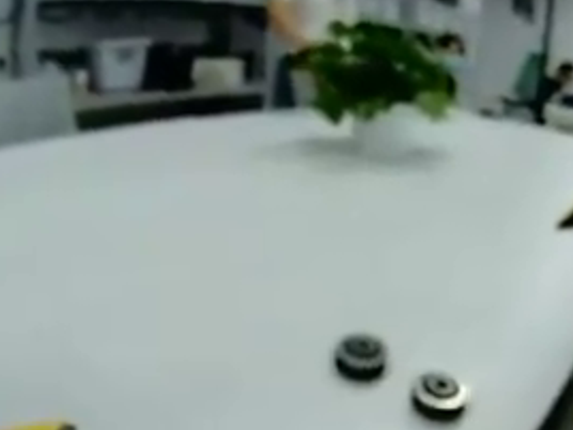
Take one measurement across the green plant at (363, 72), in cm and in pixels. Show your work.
True size: about 30.3 cm
Endpoints: (313, 75), (448, 69)
Size in the image = sqrt((448 - 313)^2 + (75 - 69)^2) = 135 px
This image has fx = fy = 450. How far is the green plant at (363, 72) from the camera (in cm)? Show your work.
Distance from the camera = focal length * true size / size in the image = 450 * 30.3 / 135 = 101.0 cm
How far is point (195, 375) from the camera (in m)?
0.33
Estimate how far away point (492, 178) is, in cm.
92.5
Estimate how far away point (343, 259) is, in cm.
53.3
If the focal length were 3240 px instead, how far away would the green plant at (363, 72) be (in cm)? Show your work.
Distance from the camera = focal length * true size / size in the image = 3240 * 30.3 / 135 = 727.2 cm
